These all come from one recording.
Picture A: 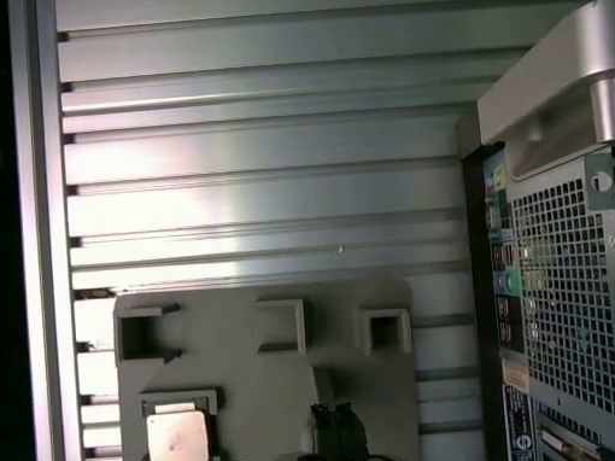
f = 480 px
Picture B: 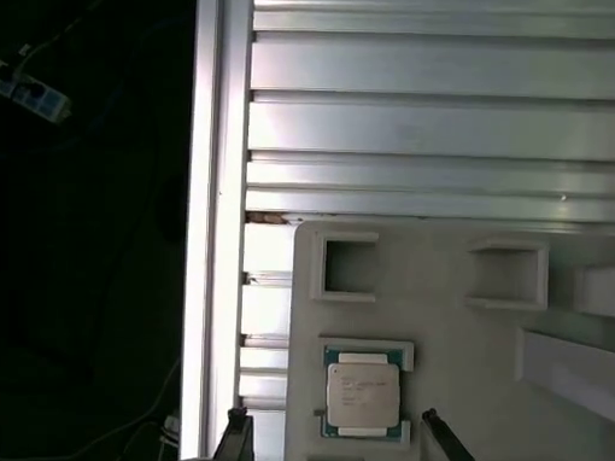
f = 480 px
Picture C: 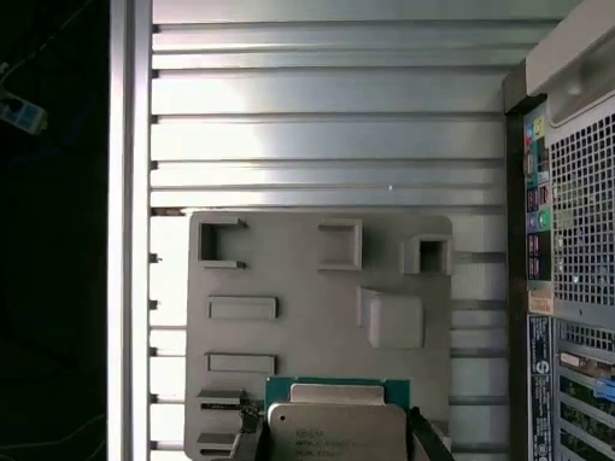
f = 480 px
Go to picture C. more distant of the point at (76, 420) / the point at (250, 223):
the point at (76, 420)
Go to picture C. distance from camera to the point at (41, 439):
1188 millimeters
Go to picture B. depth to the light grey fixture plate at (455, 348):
295 millimeters
